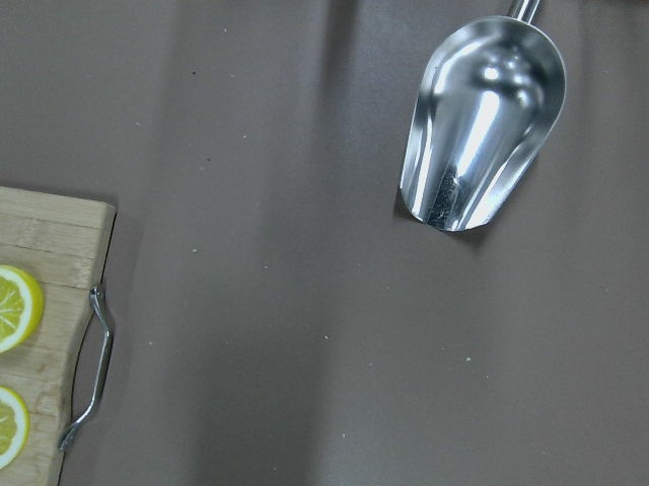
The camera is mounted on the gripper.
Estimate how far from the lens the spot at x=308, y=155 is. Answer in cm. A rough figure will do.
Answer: Estimated at 37 cm.
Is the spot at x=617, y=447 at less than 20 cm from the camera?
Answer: No.
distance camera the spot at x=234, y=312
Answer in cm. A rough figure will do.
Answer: The depth is 35 cm.
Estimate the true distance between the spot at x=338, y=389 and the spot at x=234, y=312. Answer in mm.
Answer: Best guess: 95 mm.
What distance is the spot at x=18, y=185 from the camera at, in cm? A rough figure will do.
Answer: Estimated at 37 cm.
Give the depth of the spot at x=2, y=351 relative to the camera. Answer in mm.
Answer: 334 mm or so.
